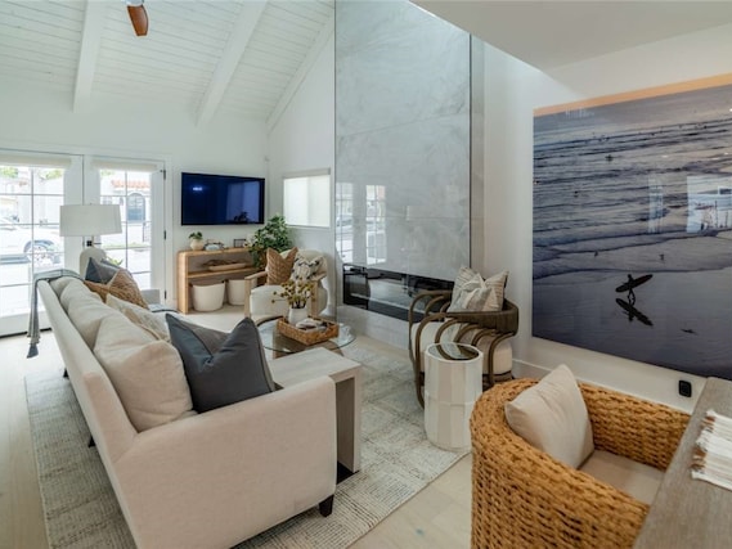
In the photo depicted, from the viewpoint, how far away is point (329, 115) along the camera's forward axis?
5600 mm

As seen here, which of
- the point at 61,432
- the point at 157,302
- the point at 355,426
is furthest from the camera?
the point at 157,302

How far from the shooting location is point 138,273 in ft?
18.8

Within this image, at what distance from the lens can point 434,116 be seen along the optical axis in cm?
384

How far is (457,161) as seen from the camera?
3.70 m

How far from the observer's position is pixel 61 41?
4323 mm

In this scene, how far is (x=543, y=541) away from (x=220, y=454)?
3.46 ft

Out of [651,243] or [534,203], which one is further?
[534,203]

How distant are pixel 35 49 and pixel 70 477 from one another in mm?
4206

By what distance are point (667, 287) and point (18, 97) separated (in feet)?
20.2

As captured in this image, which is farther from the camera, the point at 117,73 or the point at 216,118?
the point at 216,118

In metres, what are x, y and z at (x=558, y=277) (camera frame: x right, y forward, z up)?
(1.42, 3.23, -0.02)

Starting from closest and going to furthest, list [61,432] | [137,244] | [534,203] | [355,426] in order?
[355,426] → [61,432] → [534,203] → [137,244]

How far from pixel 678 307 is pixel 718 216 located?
22.7 inches

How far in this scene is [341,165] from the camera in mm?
4888

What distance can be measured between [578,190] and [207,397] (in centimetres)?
273

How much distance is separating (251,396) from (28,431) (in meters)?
2.04

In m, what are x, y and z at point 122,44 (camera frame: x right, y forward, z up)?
(-2.54, 4.61, 2.41)

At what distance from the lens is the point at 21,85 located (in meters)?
4.62

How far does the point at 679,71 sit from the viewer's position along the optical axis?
260cm

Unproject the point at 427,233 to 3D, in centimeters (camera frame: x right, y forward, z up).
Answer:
(56, 398, 37)

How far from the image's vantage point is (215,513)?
157 cm

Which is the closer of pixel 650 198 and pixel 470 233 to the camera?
pixel 650 198
